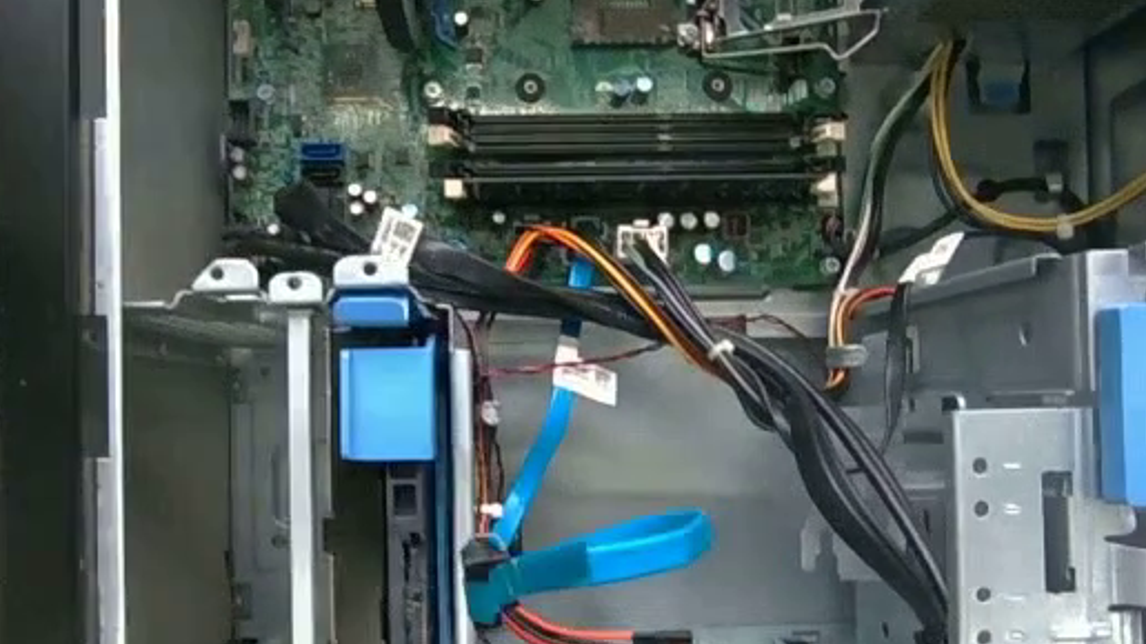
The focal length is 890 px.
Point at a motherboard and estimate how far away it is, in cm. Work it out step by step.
Location: (491, 38)
Edges: (229, 54), (842, 67)
Apparent size = sqrt((842 - 229)^2 + (67 - 54)^2) = 613 px
Actual size ≈ 24.4 cm
Depth = focal length * actual size / apparent size = 890 * 24.4 / 613 = 35.4 cm
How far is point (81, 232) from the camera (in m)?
0.194
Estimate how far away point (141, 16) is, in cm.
25.3
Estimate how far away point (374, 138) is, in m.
0.350
